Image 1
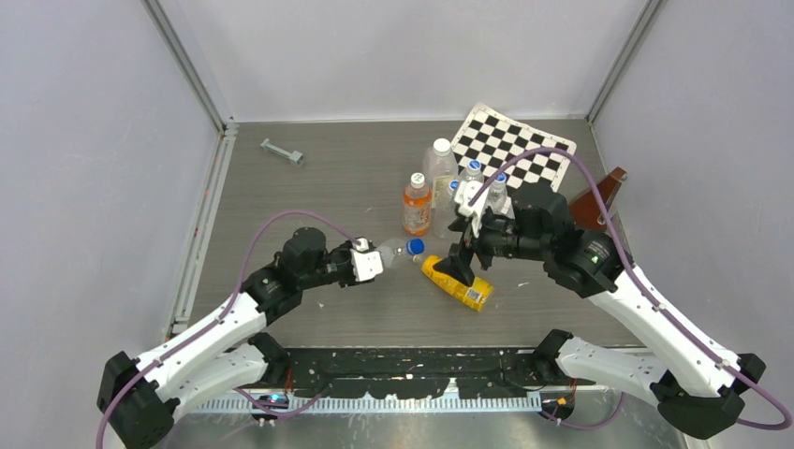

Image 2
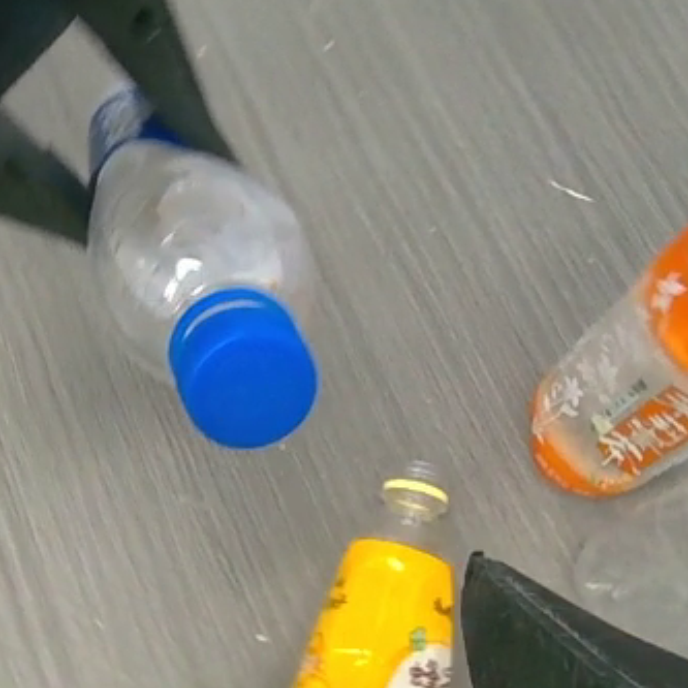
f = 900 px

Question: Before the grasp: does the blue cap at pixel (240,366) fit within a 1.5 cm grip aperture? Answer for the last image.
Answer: no

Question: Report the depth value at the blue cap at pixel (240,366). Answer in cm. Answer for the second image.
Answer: ~18.8 cm

